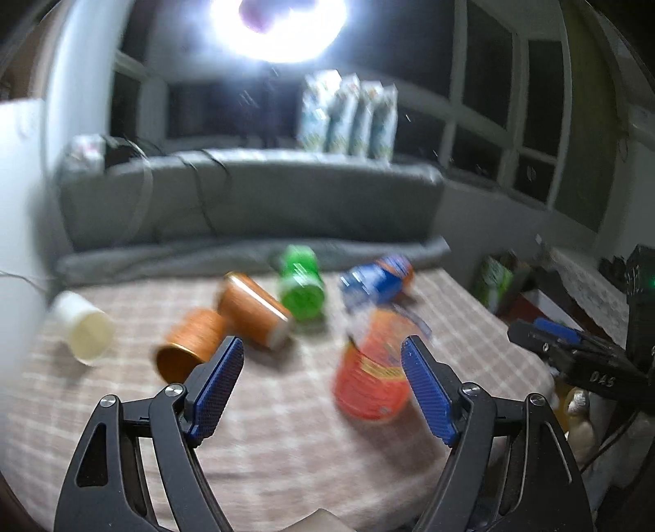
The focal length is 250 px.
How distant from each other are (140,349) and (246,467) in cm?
20.0

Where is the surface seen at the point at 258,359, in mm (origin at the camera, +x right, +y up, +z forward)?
(-76, -103, 280)

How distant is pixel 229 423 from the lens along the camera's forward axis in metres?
0.20

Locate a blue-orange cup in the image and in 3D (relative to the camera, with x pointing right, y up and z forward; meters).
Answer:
(376, 280), at (0.076, -0.012, 0.350)

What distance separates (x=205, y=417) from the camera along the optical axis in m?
0.07

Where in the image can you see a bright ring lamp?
[278,24]

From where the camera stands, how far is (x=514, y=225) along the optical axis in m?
0.66

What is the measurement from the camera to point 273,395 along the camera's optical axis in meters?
0.24

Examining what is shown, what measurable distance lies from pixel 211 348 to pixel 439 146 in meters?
1.57

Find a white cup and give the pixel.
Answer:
(83, 327)

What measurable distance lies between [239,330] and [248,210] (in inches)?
8.84

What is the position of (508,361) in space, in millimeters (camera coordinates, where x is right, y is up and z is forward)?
(286, -138, 294)

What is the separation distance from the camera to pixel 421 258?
49.7 centimetres

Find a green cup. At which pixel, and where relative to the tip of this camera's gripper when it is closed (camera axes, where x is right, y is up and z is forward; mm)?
(301, 282), offset (-28, 22, 190)

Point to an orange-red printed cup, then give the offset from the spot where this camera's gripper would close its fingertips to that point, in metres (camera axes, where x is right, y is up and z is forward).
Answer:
[374,368], offset (0.040, -0.040, 0.052)

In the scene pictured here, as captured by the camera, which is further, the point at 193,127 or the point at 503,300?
the point at 193,127

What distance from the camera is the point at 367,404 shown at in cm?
20.1

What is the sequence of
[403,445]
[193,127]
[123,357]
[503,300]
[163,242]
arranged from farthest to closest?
[193,127], [503,300], [163,242], [123,357], [403,445]

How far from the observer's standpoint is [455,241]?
0.61 metres

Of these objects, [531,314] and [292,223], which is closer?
[292,223]

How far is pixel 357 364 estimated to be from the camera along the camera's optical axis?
19.2 cm

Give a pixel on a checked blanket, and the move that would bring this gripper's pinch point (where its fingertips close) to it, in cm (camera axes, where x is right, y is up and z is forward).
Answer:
[286,429], offset (-3.5, -11.5, 7.5)

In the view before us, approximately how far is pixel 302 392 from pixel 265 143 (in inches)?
19.39
